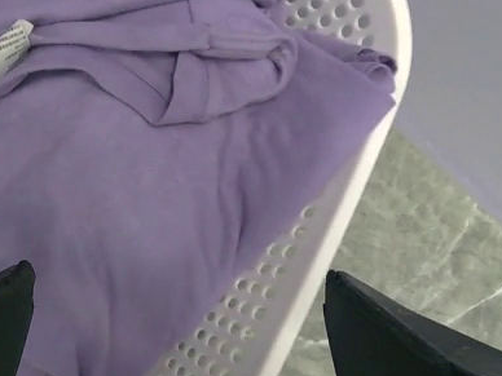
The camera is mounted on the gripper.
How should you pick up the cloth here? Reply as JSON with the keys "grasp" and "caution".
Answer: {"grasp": "pinch a raised fold of the fabric between the fingers and lift straight up", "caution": "avoid closing on the container's rim along with the fabric"}
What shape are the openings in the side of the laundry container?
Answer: Small and round
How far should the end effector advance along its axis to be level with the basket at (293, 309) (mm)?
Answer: 37 mm
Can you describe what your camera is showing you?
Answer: I'm looking down at a white plastic basket with a perforated side, holding a purple piece of fabric that has a pale tag at the upper left. Beyond the basket is a greyish, marbled surface, with a plain pale area at the upper right. Dark parts, probably my gripper's fingers, show at the lower left and lower right.
